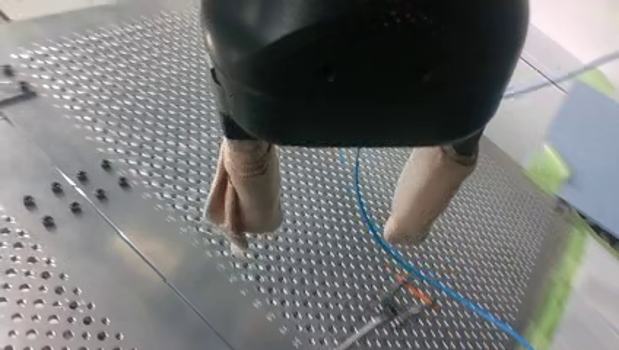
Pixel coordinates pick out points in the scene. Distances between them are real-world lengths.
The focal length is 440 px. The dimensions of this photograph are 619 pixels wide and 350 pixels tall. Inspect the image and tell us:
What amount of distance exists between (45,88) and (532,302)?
74.2 cm

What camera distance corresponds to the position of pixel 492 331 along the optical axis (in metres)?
0.612

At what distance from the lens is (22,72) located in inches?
21.59

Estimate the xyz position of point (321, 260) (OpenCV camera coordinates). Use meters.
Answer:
(0.009, 0.092, 0.566)

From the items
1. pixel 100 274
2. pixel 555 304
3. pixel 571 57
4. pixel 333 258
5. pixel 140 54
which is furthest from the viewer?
pixel 571 57

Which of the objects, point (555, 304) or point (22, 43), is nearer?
point (22, 43)

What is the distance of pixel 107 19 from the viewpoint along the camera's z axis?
2.203 feet

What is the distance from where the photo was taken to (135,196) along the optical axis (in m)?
0.511

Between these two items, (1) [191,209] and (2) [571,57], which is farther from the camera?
(2) [571,57]

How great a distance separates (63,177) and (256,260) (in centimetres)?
23.1

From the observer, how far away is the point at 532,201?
34.08 inches

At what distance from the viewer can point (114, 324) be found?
0.419 metres

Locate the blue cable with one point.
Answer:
[368, 219]

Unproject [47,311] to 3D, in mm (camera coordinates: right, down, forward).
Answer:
(-241, 111, 402)

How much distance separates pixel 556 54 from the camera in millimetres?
1380

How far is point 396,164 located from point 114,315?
19.64 inches

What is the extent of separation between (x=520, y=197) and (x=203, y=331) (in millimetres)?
666

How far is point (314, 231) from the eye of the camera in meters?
0.592
